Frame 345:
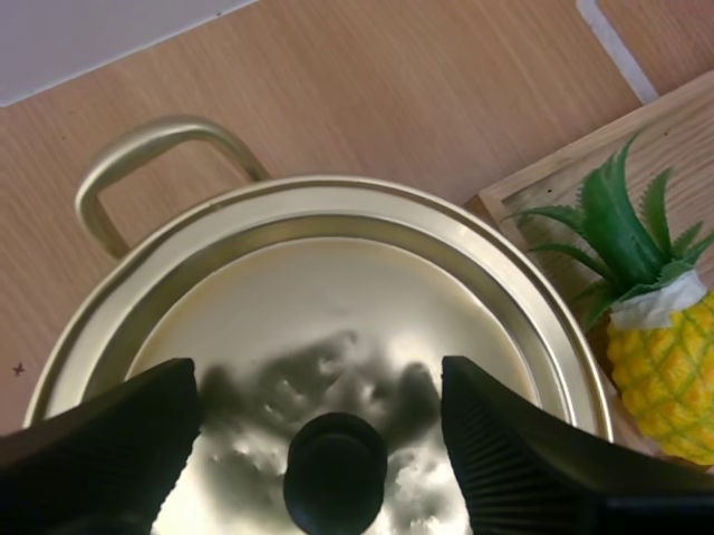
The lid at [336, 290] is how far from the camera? The lid at [336, 290] sits 0.135 m from the camera.
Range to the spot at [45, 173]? The distance between the lens and the spot at [45, 173] is 0.201 m.
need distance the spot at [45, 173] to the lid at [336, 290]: The 3D distance between the spot at [45, 173] and the lid at [336, 290] comes to 0.164 m.
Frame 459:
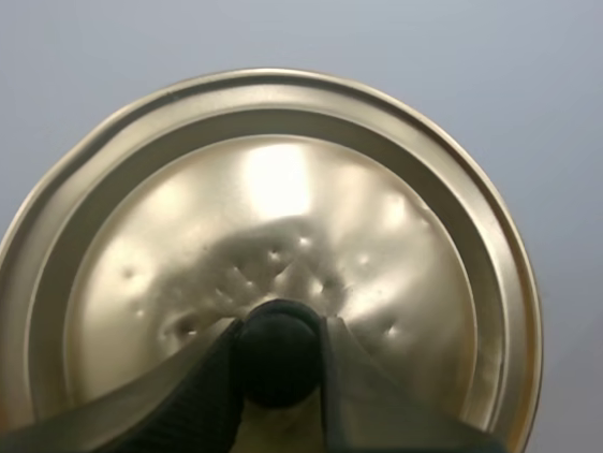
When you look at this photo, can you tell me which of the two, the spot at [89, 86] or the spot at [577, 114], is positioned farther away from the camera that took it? Between the spot at [89, 86] and the spot at [577, 114], the greater distance from the camera belongs to the spot at [577, 114].
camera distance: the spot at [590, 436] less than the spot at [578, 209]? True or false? false
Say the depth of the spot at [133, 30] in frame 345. The spot at [133, 30] in frame 345 appears at a camera distance of 0.206 m.
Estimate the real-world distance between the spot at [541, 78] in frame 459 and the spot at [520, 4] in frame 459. The 3D distance between the spot at [541, 78] in frame 459 and the spot at [520, 4] in frame 459 comes to 0.060 m.
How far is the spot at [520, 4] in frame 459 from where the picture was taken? The photo places the spot at [520, 4] in frame 459 at a depth of 0.317 m.
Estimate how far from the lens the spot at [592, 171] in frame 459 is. From the look of it, the spot at [592, 171] in frame 459 is 0.348 m from the camera.
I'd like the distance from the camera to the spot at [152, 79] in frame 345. The spot at [152, 79] in frame 345 lies at roughly 0.213 m from the camera.
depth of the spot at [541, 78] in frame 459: Along the camera's viewing axis, the spot at [541, 78] in frame 459 is 0.328 m out.
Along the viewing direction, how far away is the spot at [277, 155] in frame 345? The spot at [277, 155] in frame 345 appears at a camera distance of 0.214 m.
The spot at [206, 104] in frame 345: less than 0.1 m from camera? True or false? false
